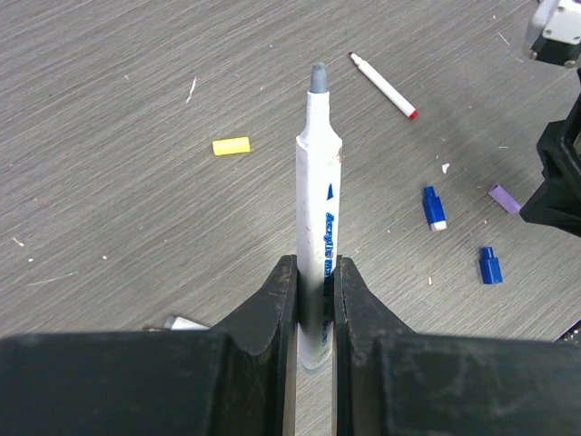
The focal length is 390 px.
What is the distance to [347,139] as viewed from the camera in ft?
1.164

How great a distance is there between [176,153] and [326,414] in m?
0.253

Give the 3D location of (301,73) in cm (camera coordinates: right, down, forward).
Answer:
(1.1, -13.3, 36.0)

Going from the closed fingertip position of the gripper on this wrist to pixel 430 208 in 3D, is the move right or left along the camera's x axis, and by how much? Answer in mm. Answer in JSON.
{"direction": "right", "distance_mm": 117}

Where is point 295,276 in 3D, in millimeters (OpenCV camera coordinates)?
(2, 18, 120)

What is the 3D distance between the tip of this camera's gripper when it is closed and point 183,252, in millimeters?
207

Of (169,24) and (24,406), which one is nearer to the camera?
(24,406)

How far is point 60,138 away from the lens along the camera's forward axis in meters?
0.338

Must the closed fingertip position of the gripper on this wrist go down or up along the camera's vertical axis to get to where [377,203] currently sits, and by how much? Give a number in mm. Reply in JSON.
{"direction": "up", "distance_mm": 31}

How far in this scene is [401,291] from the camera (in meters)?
0.340

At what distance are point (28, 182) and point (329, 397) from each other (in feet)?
0.995

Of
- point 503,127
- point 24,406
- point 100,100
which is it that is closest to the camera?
point 24,406

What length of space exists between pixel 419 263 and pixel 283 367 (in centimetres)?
28.4

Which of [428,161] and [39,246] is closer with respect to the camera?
[39,246]

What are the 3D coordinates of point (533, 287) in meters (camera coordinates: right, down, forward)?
(0.227, 0.065, 0.349)

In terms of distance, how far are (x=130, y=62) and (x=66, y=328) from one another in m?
0.228

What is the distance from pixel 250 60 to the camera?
1.174 ft

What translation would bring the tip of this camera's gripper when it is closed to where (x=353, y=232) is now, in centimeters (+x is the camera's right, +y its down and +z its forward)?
(4.8, -0.6, 19.5)

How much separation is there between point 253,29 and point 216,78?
0.059m

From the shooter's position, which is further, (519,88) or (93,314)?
(519,88)

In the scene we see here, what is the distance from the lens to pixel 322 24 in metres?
0.367

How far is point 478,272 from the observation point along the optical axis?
1.139ft

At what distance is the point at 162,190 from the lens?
33.8 cm

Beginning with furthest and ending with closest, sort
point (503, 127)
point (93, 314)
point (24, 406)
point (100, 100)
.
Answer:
point (503, 127) → point (100, 100) → point (93, 314) → point (24, 406)

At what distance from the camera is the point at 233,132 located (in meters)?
0.348

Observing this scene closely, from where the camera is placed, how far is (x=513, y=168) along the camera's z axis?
14.27 inches

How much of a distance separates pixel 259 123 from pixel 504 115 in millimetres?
238
